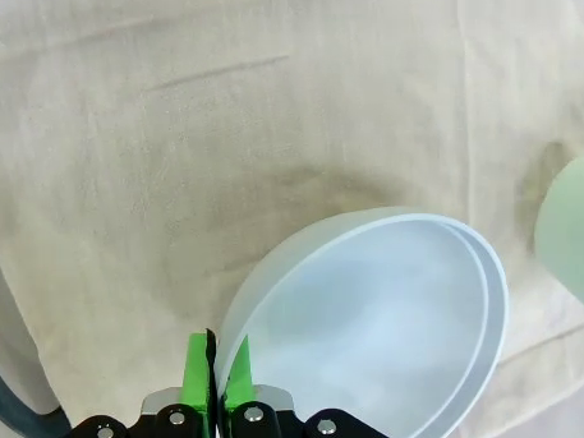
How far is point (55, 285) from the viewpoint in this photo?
6.32 inches

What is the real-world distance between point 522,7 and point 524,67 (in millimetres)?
30

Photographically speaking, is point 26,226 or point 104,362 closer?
point 26,226

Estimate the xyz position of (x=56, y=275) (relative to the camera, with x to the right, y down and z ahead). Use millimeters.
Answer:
(-89, 21, 160)

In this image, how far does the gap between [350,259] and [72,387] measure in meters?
0.128

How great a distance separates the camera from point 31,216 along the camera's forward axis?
15.0 centimetres

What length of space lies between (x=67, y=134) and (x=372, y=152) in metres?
0.119

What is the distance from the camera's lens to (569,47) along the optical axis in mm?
206

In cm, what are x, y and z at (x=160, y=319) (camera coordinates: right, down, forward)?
(-5.3, 4.1, 18.0)

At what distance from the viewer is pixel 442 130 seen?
197 millimetres

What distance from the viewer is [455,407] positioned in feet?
0.590

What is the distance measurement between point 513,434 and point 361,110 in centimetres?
28.7

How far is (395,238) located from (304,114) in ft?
0.190

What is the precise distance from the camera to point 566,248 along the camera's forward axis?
0.661 feet

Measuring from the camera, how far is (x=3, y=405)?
0.479 ft

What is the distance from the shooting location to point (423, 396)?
18.2 centimetres

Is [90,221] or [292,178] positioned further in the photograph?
[292,178]

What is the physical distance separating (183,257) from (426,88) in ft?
0.402

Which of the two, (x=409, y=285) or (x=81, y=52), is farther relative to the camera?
(x=409, y=285)

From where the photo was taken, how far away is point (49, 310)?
16.2 cm

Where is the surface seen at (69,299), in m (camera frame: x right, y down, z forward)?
(-0.086, 0.031, 0.164)
